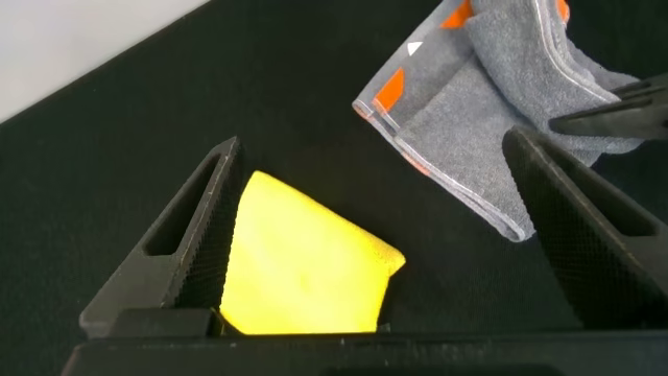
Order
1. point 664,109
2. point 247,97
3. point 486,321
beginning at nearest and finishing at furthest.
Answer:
point 664,109
point 486,321
point 247,97

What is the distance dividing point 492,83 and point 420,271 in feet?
0.65

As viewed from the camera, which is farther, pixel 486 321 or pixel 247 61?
pixel 247 61

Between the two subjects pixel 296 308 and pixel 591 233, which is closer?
pixel 591 233

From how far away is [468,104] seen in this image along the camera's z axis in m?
0.33

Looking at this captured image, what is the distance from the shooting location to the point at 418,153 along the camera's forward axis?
31.5 cm

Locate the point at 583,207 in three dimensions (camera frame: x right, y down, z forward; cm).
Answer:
(6.5, 0.5, 8.5)

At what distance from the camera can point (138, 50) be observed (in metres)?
0.37

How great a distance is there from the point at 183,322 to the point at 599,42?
453 mm

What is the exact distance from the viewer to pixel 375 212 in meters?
0.30

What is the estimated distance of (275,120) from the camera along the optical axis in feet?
1.09

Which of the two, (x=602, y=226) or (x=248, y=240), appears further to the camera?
(x=248, y=240)

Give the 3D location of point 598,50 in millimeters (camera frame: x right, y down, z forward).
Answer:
(278, -139, 342)

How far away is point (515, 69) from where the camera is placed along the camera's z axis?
11.27 inches

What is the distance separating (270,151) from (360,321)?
0.564ft

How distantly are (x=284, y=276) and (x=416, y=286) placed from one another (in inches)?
4.52

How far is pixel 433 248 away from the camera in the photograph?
0.971 ft

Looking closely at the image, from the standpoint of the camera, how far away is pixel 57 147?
0.33 m

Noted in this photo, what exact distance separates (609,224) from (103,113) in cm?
40.6

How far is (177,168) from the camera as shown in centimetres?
32.2

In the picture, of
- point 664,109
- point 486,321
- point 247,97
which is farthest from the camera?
point 247,97

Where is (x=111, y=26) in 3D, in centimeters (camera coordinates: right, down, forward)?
(-21.8, -16.1, 33.6)

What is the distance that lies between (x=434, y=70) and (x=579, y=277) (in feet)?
0.95
